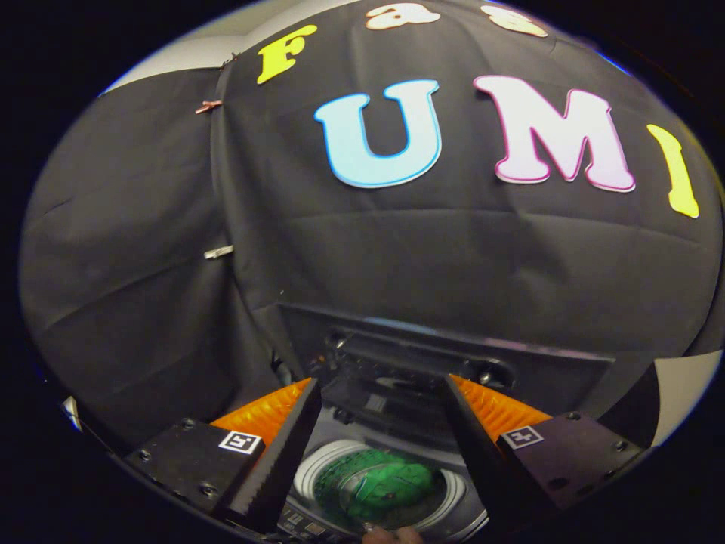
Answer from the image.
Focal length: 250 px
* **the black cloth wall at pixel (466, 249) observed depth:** 19.2 inches
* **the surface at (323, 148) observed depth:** 21.6 inches
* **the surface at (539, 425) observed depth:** 2.3 inches
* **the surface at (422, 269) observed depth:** 21.6 inches
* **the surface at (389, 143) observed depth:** 18.8 inches
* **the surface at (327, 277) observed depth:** 26.9 inches
